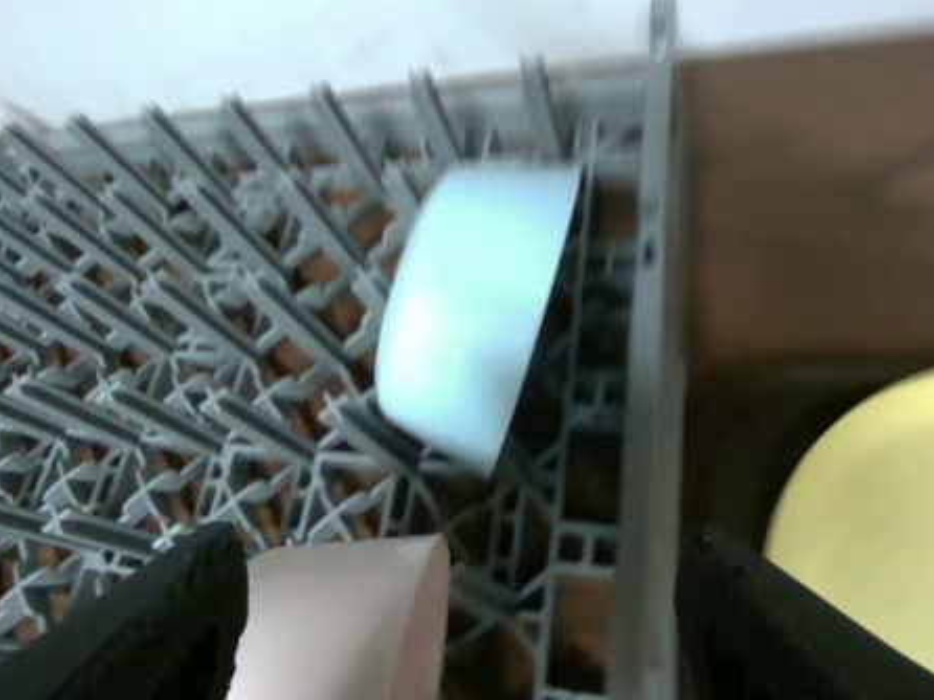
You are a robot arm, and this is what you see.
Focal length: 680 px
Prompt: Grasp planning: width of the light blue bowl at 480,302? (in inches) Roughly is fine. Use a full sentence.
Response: Side to side, the width of the light blue bowl at 480,302 is about 2 in.

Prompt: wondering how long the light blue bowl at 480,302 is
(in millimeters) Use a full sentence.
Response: A ruler laid along the light blue bowl at 480,302 would read about 98 mm.

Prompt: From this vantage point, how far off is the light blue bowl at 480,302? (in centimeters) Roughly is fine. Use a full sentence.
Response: Seen from the camera, the light blue bowl at 480,302 lies at a depth of 21 cm.

